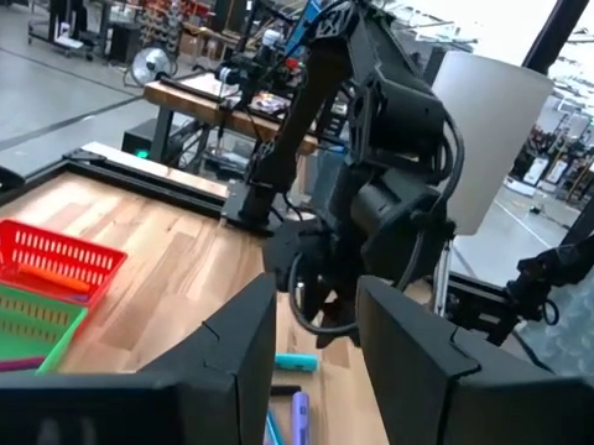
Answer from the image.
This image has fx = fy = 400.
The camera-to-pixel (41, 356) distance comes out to 38.7 centimetres.
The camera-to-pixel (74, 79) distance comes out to 451.8 centimetres.
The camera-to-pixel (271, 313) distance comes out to 8.7 centimetres.
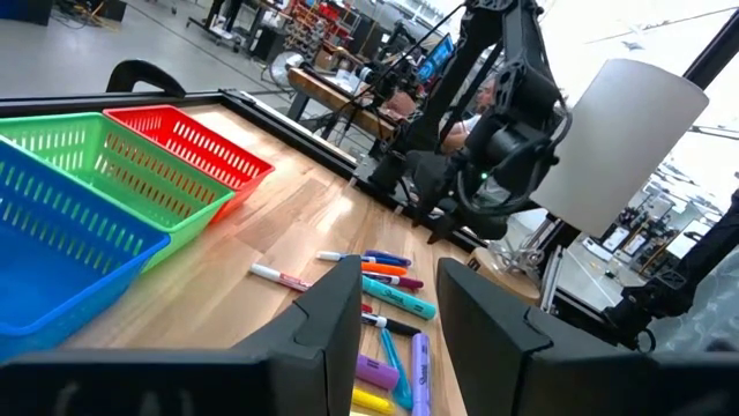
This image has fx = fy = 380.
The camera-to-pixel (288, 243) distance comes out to 45.3 centimetres.
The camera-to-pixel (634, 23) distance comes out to 388.6 centimetres.
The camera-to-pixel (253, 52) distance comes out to 483.6 centimetres.
